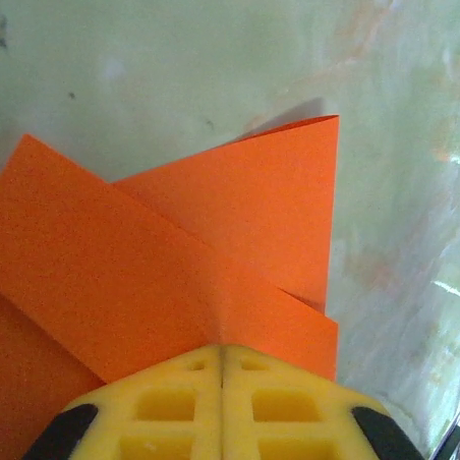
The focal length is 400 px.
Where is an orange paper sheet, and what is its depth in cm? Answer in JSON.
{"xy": [117, 282], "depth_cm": 6.7}
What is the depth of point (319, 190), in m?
0.102
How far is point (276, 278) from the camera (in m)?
0.100
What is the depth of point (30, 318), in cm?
5.8
